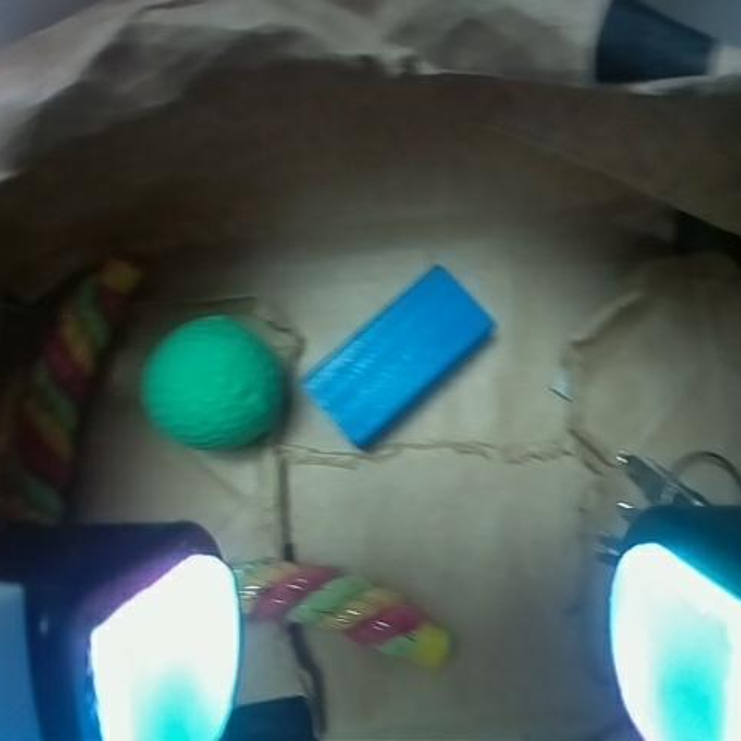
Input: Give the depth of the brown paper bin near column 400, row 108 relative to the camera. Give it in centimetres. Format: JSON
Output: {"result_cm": 14}
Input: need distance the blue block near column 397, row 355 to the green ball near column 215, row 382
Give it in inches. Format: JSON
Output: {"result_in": 2}
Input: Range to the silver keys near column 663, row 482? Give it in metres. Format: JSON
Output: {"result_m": 0.17}
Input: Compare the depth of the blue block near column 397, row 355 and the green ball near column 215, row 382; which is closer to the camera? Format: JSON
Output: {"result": "green ball"}
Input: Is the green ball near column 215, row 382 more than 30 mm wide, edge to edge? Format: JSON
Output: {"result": true}
